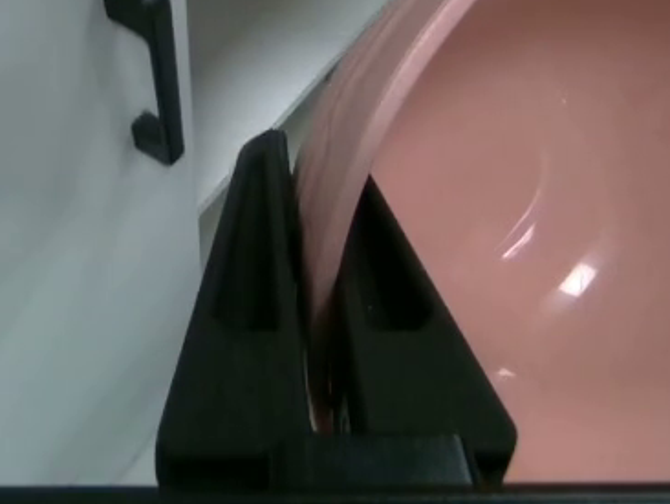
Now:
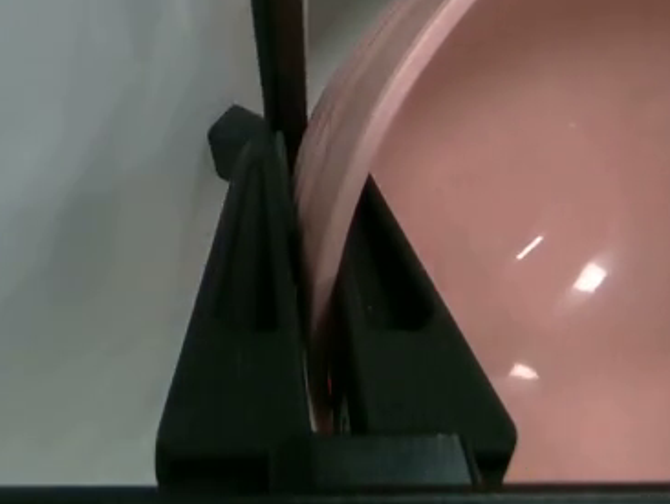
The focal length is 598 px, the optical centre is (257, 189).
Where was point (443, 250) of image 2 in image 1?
hidden
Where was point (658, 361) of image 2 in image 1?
hidden
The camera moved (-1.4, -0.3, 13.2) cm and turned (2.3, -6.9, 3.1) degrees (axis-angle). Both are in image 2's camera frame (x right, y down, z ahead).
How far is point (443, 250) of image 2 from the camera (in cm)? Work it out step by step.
In image 1: hidden, so can't triangulate
Depth ≈ 14.8 cm
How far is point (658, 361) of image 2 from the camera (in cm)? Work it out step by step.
In image 1: hidden, so can't triangulate
Depth ≈ 15.5 cm
